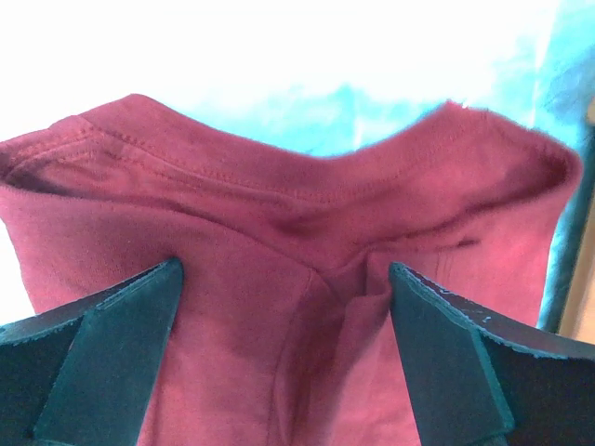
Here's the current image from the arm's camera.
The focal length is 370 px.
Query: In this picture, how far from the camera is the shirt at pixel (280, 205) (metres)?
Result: 0.149m or so.
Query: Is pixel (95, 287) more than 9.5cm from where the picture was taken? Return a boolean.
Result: True
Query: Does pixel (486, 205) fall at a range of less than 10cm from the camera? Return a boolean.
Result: False
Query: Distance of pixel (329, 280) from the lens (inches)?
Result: Maybe 6.2in.
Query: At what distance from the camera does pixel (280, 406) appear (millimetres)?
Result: It's roughly 162mm from the lens.
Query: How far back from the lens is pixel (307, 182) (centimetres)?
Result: Maybe 15.2cm.
